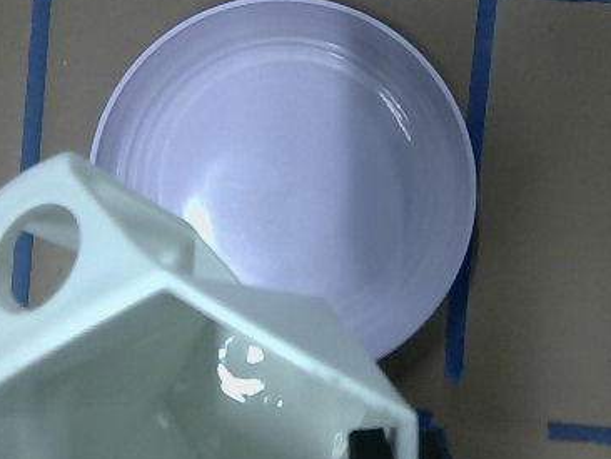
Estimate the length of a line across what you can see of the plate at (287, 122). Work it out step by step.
True span ~ 19.0 cm
Edge pixels: (166, 34), (458, 267)
Span in pixels = sqrt((458 - 166)**2 + (267 - 34)**2) = 374 px
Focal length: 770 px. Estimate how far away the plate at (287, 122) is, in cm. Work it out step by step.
Depth = focal length * true span / span in pixels = 770 * 19.0 / 374 = 39.1 cm
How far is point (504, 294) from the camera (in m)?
0.422
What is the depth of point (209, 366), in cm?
22.6
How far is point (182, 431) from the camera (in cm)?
22.7
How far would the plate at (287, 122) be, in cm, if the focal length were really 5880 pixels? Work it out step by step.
Depth = focal length * true span / span in pixels = 5880 * 19.0 / 374 = 298.7 cm
